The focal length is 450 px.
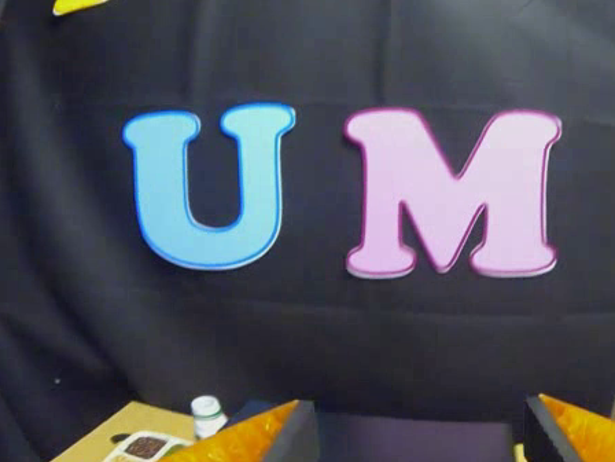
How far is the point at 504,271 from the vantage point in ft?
2.401

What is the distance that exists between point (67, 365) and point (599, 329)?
1.160 m

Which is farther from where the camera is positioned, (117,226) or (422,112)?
(117,226)

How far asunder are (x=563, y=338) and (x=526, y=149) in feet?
1.372

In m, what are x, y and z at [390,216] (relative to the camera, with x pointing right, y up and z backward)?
(0.141, 0.028, -0.758)

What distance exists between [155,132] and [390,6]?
0.506 meters

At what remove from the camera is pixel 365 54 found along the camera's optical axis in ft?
2.377

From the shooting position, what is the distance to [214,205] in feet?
2.691

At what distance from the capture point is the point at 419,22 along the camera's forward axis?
69.6cm

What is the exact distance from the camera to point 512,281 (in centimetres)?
73.1

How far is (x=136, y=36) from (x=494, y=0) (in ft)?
2.298

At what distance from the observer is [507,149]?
0.695m

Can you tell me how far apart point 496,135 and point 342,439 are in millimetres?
589

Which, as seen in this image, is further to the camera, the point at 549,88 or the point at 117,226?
the point at 117,226

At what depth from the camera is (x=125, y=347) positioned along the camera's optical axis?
2.953ft

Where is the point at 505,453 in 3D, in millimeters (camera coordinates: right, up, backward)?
(178, -255, -361)

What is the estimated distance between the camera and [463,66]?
2.269 ft

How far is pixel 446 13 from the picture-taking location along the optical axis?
2.237 ft

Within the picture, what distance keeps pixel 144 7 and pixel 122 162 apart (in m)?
0.365

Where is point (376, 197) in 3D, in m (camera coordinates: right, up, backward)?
(0.117, 0.066, -0.758)
